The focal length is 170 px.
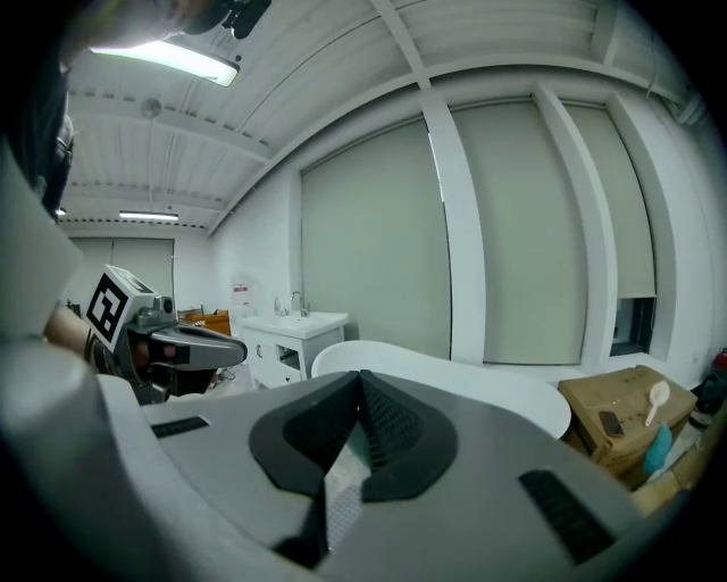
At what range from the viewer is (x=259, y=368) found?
4.544ft

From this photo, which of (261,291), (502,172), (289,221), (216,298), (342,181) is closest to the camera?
(502,172)

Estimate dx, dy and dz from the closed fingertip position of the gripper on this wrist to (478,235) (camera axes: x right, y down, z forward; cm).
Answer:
(70.5, -37.3, 78.5)

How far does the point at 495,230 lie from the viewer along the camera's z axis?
3.096 feet

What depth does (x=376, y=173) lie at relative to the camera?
53.16 inches

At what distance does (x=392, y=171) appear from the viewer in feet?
4.177

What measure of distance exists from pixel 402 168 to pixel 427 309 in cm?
115.4

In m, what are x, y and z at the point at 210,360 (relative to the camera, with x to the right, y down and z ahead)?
(-0.165, 0.078, 0.142)

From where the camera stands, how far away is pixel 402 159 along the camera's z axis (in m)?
1.218

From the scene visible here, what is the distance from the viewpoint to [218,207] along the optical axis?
103.85 inches

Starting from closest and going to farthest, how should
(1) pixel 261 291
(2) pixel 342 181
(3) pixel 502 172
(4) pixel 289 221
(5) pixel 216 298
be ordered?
(3) pixel 502 172 → (2) pixel 342 181 → (4) pixel 289 221 → (1) pixel 261 291 → (5) pixel 216 298

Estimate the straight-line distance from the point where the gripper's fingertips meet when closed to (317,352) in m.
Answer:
1.141

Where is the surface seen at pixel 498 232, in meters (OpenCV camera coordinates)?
(0.902, -0.378, 0.938)

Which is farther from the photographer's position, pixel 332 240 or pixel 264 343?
pixel 332 240

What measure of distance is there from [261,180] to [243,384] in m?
2.850

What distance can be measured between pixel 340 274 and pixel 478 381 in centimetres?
137.4

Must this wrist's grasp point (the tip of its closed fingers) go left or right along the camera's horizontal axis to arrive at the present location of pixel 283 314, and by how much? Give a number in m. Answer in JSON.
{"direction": "left", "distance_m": 0.834}

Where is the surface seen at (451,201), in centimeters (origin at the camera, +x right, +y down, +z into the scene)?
(57.1, -56.2, 96.2)

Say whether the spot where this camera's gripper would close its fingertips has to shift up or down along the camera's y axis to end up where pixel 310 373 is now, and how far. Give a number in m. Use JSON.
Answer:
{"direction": "down", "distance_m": 0.516}

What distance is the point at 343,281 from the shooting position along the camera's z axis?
1.593 meters

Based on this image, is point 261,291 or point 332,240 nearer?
point 332,240

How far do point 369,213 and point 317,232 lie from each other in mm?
645

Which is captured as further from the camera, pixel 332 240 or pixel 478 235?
pixel 332 240

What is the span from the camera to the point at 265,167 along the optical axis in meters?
1.784

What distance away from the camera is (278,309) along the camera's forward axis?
172.2cm

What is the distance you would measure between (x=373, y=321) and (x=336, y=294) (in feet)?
1.478

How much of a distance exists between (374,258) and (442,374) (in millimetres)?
1000
